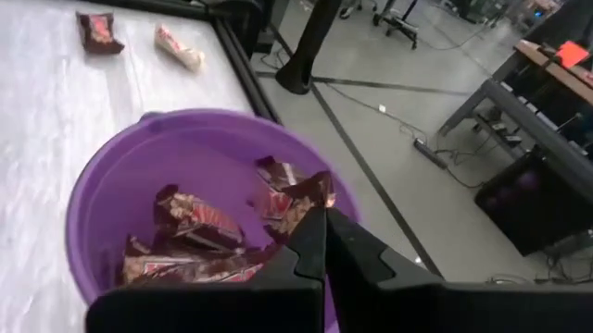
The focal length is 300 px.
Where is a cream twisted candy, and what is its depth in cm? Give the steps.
Location: (190, 56)
Edge pixels: (154, 32), (200, 64)
Size in the image = √((200 - 154)² + (64 - 32)²) = 56 px
Real size ≈ 7.4 cm
Depth = focal length · real size / size in the image = 300 · 7.4 / 56 = 39.6 cm
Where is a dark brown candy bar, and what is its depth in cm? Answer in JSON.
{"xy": [95, 23], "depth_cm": 35.2}
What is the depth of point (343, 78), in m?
2.46
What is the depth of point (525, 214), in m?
1.86
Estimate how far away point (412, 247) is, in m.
1.55
